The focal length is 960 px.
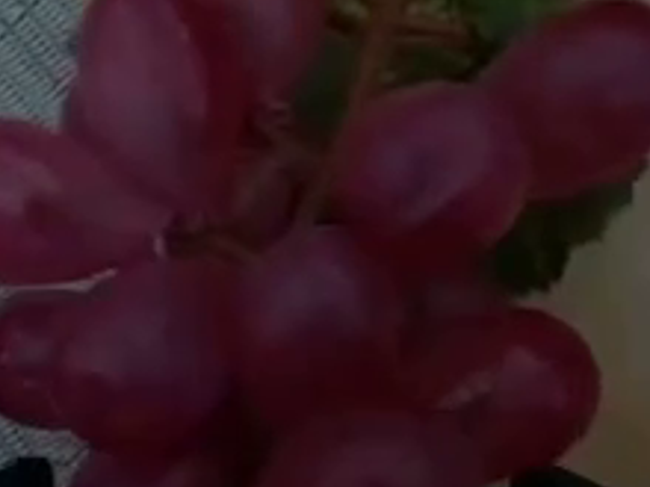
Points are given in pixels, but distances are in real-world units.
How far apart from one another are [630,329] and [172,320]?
0.06m

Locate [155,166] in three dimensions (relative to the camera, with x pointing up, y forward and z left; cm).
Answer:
(0.8, 9.9, 1.8)

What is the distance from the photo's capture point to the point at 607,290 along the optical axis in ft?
0.42

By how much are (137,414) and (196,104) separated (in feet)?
0.10

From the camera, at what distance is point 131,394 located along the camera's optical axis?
0.09m

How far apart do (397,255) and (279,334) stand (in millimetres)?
16

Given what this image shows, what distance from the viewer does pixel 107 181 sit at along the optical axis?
0.10 metres

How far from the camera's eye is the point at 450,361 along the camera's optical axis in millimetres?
102

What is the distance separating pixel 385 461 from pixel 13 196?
47 millimetres

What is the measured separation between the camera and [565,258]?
0.423 ft

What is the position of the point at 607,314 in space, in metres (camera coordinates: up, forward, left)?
(-0.009, 0.128, -0.036)

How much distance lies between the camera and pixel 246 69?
0.10 metres

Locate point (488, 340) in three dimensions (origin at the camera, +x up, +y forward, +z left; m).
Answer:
(-0.011, 0.103, -0.017)

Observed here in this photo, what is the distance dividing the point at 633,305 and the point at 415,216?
4.2cm

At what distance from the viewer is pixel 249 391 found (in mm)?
96

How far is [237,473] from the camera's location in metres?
0.10

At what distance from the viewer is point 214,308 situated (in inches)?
3.77

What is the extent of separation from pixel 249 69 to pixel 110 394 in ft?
0.12
